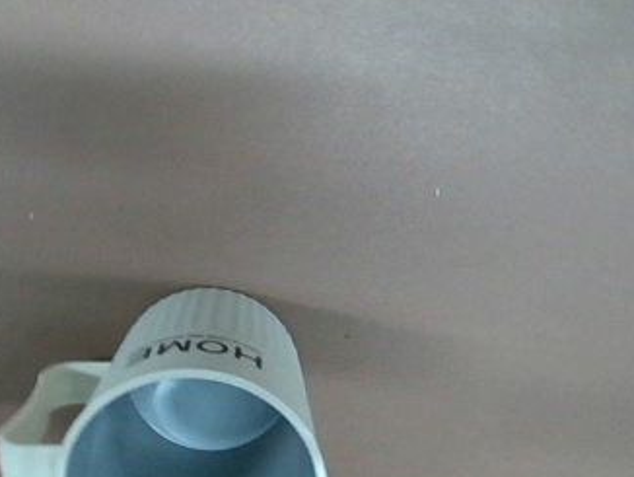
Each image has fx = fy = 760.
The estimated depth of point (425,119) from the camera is 30.0 cm.
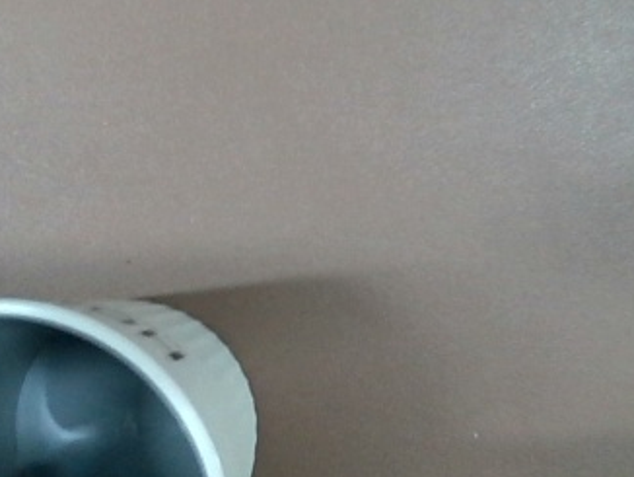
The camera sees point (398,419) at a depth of 22.0 cm.
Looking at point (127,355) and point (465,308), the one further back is point (465,308).
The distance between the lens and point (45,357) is 20.5 cm.
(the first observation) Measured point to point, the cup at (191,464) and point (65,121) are 15.0 cm apart.
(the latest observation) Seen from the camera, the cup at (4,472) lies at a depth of 19.1 cm.
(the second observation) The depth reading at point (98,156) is 22.0 cm.
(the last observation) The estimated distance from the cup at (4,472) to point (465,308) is 13.5 cm.
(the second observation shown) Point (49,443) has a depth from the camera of 20.4 cm.
